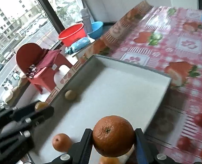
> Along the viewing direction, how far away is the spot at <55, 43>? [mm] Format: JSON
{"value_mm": 1785}
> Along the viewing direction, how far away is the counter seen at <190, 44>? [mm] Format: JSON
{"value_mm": 298}
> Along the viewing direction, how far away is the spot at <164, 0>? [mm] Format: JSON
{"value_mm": 1079}
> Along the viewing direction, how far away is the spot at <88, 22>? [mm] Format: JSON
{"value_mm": 1601}
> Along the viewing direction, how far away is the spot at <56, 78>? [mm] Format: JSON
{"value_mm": 1452}
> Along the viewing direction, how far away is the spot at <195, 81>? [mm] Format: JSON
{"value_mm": 225}
